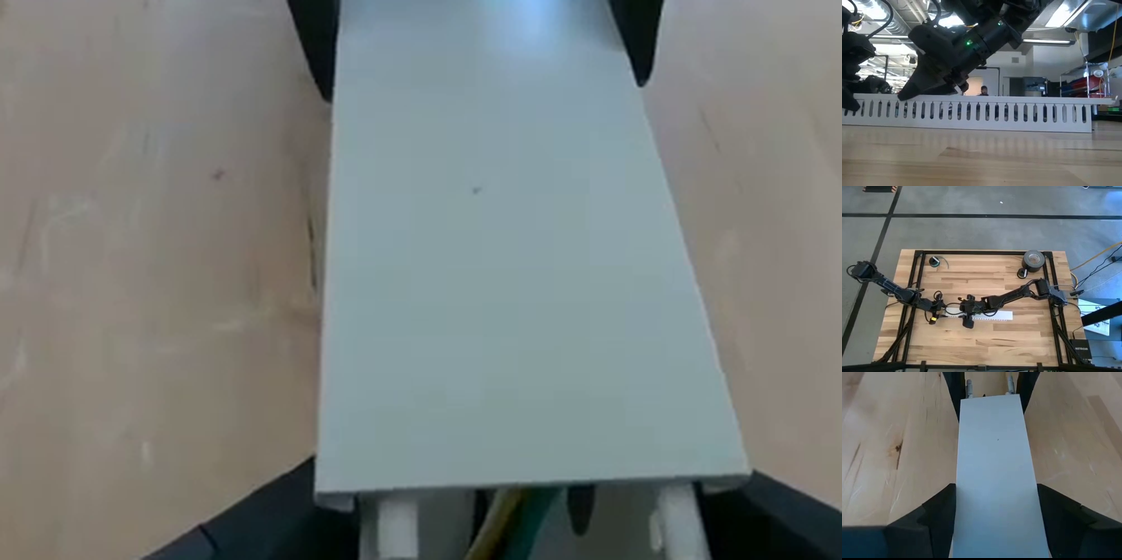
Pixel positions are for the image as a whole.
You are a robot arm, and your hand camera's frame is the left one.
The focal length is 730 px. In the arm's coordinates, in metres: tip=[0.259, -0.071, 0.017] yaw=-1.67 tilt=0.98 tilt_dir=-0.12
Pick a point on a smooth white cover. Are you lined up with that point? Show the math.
Smooth white cover: at (501, 236)
Where the gripper would land, going straight down: (519, 477)
Error right in the image ~ -0.004 m
Error up in the image ~ 0.022 m
Image right, in the arm's axes = (cos(yaw), sin(yaw)) = (cos(-1.67), sin(-1.67)) = (-0.099, -0.995)
Image up, in the arm's axes = (-sin(yaw), cos(yaw)) = (0.995, -0.099)
Move = error right * image right + error up * image up = -0.004 * (-0.099, -0.995) + 0.022 * (0.995, -0.099) = (0.022, 0.002) m
Target = tip + move = (0.259, -0.071) + (0.022, 0.002) = (0.281, -0.069) m
Length of the move = sqrt(0.022**2 + 0.002**2) = 0.022 m
Lined up (within 0.02 m)? 0.022 >= 0.02, so no
